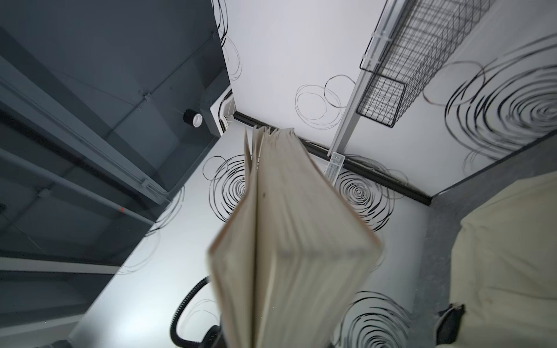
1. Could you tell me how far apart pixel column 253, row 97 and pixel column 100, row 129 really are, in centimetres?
It comes to 233.4 cm.
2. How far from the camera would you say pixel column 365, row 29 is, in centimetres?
Looks like 48.2 cm.
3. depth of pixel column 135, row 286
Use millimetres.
The camera is 700 mm from pixel column 135, row 286.
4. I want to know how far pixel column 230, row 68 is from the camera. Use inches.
I'd say 31.7 in.
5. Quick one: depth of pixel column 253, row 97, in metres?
0.876 m, roughly.
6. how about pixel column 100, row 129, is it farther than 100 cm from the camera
Yes.
